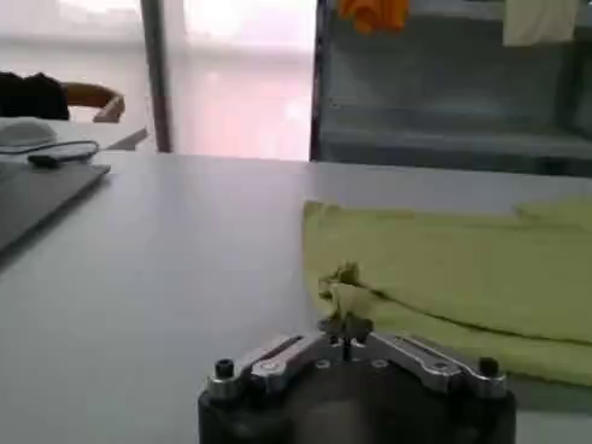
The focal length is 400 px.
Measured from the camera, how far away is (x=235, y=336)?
0.925ft

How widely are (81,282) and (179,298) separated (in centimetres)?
8.6

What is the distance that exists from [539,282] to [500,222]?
135 mm

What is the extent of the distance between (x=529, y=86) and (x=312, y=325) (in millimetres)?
1532

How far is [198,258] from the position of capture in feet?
1.234

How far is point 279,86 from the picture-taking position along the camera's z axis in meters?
1.701

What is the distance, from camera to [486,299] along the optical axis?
319mm

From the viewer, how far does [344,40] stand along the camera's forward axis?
1410mm

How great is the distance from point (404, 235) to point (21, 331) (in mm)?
342

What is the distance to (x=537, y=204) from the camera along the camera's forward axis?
0.513 m

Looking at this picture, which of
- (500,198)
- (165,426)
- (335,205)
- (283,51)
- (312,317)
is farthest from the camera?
(283,51)

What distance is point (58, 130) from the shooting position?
798mm

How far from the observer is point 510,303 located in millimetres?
315

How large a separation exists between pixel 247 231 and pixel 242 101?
143.0cm

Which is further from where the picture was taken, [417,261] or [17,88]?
[17,88]

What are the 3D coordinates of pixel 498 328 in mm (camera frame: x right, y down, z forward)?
(150, 79, 283)

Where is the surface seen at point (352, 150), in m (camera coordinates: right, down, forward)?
(0.220, -0.276, 1.525)

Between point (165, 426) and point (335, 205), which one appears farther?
point (335, 205)

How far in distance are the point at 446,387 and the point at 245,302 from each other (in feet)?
0.680

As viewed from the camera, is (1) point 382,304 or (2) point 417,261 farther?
(2) point 417,261

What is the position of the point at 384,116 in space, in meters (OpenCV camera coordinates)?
(0.306, -0.366, 1.367)

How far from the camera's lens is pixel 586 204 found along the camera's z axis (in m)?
0.498

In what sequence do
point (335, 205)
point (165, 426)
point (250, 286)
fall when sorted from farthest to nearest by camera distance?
point (335, 205)
point (250, 286)
point (165, 426)
